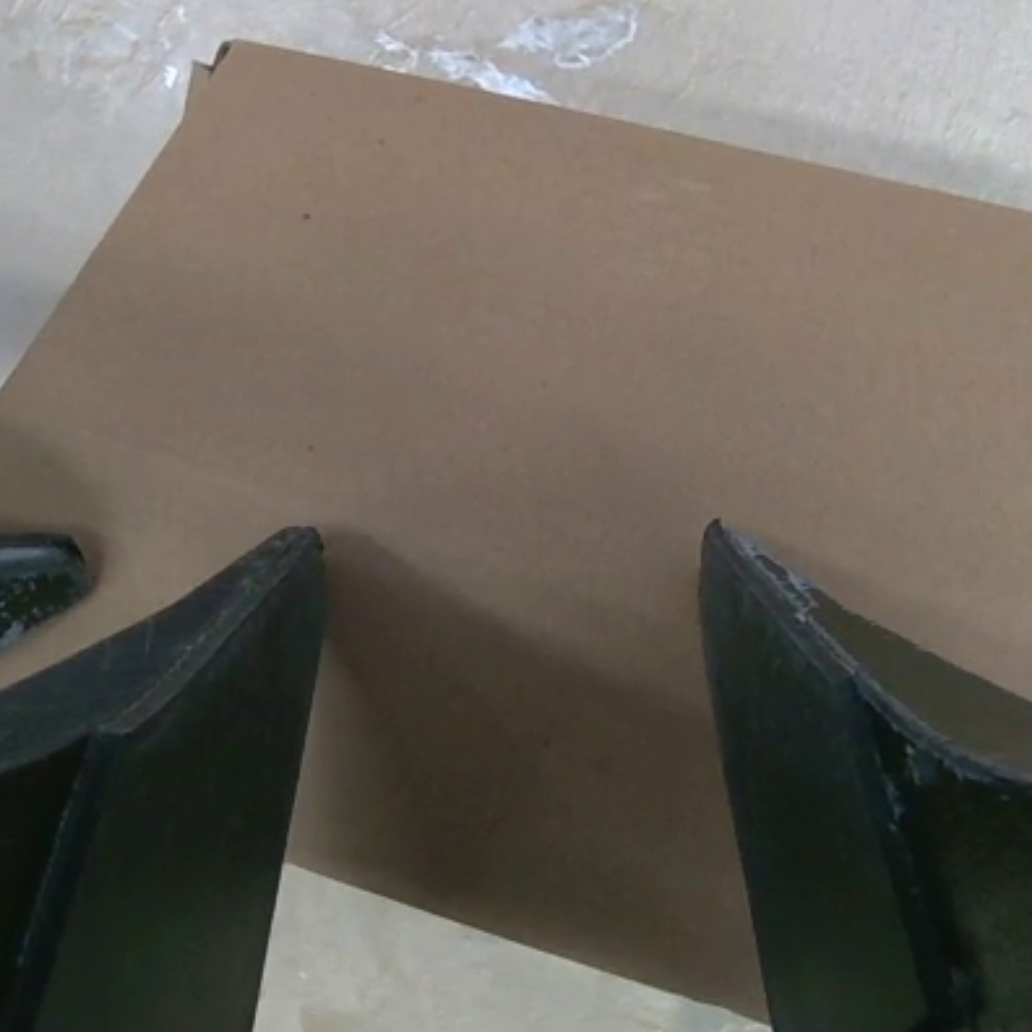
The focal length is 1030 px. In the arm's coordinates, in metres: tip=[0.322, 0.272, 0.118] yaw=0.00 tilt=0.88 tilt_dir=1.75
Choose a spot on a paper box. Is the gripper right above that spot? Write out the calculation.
Paper box: at (504, 342)
Going straight down, the gripper lands at: (516, 542)
Error right in the picture ≈ -0.005 m
Error up in the picture ≈ 0.031 m
Picture right, in the arm's axes = (cos(yaw), sin(yaw)) = (cos(0.00), sin(0.00)) = (1.000, 0.000)
Picture up, in the arm's axes = (-sin(yaw), cos(yaw)) = (0.000, 1.000)
Move = error right × picture right + error up × picture up = -0.005 × (1.000, 0.000) + 0.031 × (0.000, 1.000) = (-0.005, 0.031) m
Goal = tip + move = (0.322, 0.272) + (-0.005, 0.031) = (0.317, 0.303) m
Distance to move = √((-0.005)² + 0.031²) = 0.031 m
Lined up (within 0.02 m)? 0.031 ≥ 0.02, so no
